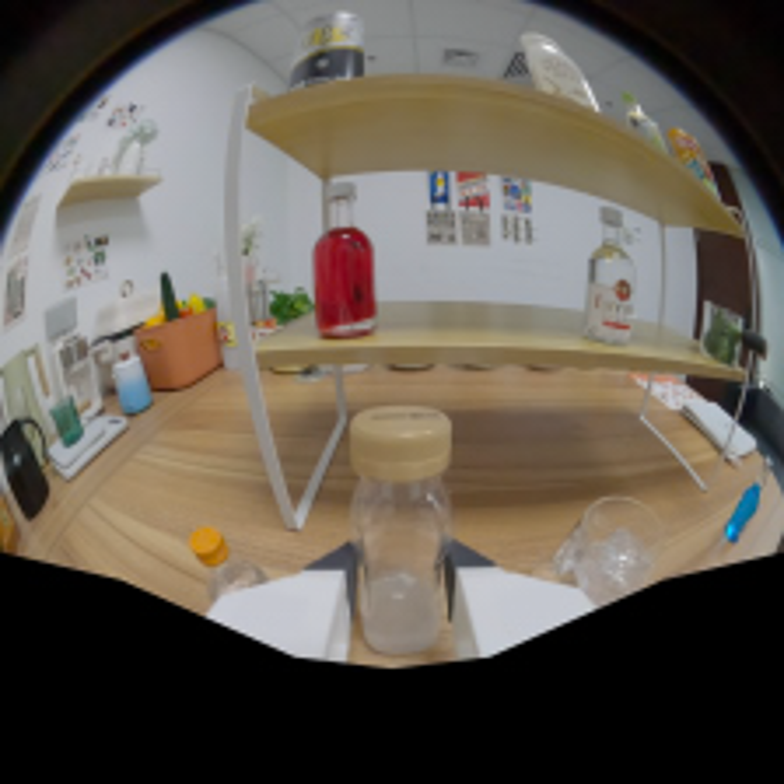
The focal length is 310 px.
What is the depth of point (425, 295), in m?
1.902
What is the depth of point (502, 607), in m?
0.064
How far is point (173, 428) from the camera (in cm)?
40.1
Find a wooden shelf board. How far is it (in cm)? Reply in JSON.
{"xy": [411, 334], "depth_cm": 18.7}
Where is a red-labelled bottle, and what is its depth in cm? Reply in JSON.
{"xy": [344, 281], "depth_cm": 16.8}
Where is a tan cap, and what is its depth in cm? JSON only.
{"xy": [386, 442], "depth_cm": 9.1}
